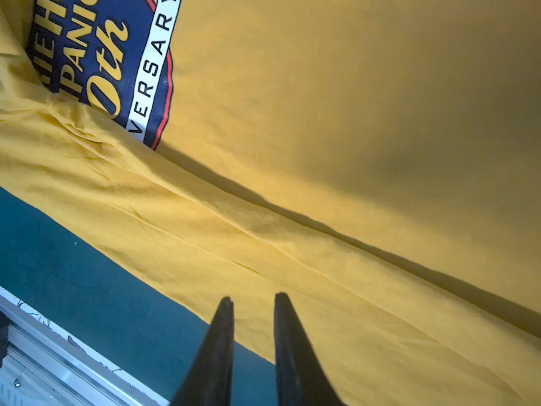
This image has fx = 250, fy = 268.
Please give the three-axis offset from the jaws to the white label @ (x=150, y=68). Use centimetres.
6.5 left, 7.0 up and 12.5 forward
